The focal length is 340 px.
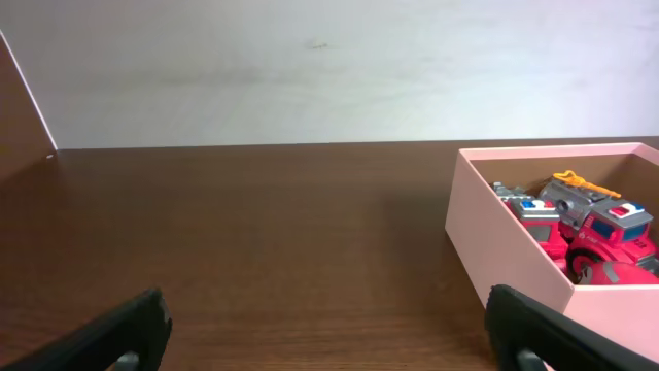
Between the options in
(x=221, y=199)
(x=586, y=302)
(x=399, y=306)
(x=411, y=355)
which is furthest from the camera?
(x=221, y=199)

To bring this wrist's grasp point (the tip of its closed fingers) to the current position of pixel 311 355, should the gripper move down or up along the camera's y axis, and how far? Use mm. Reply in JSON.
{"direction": "down", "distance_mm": 98}

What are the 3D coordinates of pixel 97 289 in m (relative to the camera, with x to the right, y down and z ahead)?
(-0.233, 0.102, 0.329)

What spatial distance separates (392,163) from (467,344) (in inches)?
12.70

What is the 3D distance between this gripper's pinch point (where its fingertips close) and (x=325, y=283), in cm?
23.7

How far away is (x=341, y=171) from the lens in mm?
523

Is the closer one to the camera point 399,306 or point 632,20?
point 399,306

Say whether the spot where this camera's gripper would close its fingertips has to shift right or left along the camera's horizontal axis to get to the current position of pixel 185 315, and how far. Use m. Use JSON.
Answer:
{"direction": "left", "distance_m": 0.129}

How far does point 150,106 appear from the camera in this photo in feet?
1.99

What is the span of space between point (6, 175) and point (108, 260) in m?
0.37

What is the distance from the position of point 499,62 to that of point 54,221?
2.301 feet

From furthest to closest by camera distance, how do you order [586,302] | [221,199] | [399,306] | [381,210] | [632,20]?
1. [632,20]
2. [221,199]
3. [381,210]
4. [399,306]
5. [586,302]

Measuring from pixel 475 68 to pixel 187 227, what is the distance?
0.51 metres

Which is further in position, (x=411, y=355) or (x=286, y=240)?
(x=286, y=240)

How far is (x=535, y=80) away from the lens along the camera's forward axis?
0.56m

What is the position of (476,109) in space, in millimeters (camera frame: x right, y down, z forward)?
(257, -136, 591)

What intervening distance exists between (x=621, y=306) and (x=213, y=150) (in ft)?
1.92

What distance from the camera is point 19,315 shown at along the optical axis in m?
0.30

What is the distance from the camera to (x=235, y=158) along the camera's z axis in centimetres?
58.0

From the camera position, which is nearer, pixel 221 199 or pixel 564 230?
pixel 564 230

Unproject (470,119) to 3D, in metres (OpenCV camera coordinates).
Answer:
(0.249, -0.121, 0.600)

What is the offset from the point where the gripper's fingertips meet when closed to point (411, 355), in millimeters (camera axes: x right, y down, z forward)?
(63, 97, 163)

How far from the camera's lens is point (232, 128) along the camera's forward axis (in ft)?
2.04

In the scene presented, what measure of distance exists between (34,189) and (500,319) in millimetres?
661

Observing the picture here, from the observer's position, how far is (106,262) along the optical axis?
362mm

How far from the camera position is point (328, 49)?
55.1 centimetres

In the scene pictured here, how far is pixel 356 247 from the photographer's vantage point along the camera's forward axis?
367 millimetres
